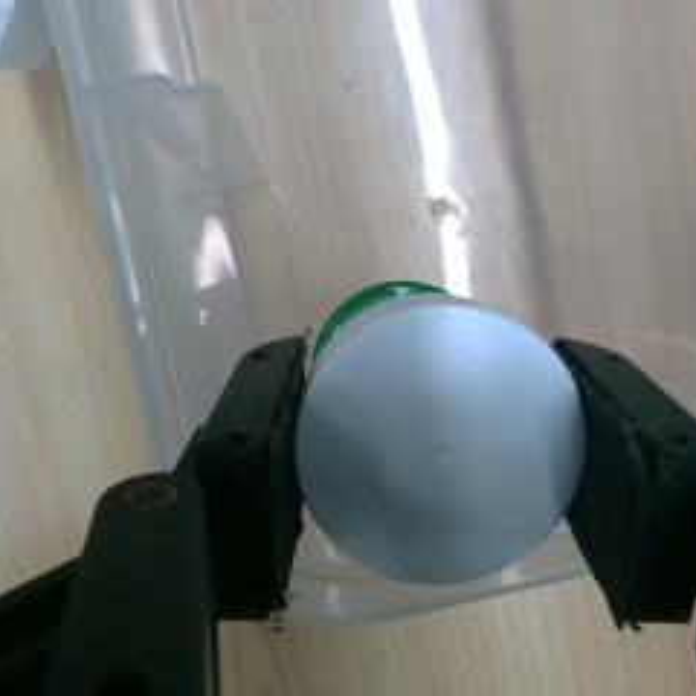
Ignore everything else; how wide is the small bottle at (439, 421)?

Somewhere near 3.9 cm.

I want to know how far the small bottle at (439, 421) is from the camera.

Approximately 8.3 cm.

